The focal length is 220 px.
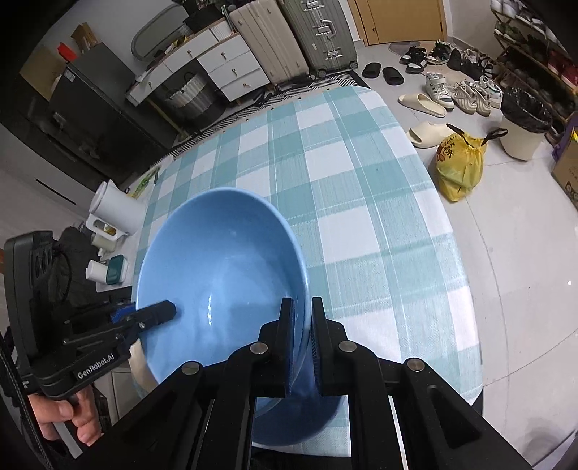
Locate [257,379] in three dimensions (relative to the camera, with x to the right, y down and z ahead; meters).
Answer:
(-0.015, 0.044, 0.066)

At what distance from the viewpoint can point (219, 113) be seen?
1.486 meters

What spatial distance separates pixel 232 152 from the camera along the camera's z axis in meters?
0.476

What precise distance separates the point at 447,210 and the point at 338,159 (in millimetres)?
562

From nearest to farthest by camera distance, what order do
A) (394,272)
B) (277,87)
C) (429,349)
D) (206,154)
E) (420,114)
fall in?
(429,349), (394,272), (206,154), (420,114), (277,87)

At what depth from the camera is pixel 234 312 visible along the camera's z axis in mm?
198

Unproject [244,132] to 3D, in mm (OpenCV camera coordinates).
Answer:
(-138, -295, 490)

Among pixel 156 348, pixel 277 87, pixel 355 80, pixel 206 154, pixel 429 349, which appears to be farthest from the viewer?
pixel 277 87

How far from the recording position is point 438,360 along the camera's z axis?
0.672 ft

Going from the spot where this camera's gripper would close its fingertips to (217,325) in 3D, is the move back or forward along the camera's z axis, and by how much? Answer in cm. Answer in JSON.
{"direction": "forward", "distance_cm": 6.9}

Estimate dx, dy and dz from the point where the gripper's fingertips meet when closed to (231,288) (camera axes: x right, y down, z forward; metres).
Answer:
(-0.067, 0.000, 0.076)

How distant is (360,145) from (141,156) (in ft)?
6.988

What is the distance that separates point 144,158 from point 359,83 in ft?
6.394

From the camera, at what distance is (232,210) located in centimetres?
17.4

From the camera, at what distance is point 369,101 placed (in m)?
0.384

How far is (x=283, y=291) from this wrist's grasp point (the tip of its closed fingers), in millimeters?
53

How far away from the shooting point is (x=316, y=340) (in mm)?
87

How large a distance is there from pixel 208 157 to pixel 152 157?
1.715m

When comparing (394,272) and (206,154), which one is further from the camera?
(206,154)

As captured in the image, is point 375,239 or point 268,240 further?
point 375,239

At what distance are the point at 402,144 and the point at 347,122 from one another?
0.123m

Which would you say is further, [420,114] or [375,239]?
[420,114]

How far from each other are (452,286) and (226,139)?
585 millimetres

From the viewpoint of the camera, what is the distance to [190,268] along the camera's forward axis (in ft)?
0.657

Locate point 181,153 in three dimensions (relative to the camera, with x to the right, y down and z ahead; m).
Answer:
(-0.965, -0.797, 1.516)

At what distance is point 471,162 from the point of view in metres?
0.532

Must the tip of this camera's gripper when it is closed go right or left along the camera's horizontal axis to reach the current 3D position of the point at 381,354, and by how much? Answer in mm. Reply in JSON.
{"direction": "right", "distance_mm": 99}
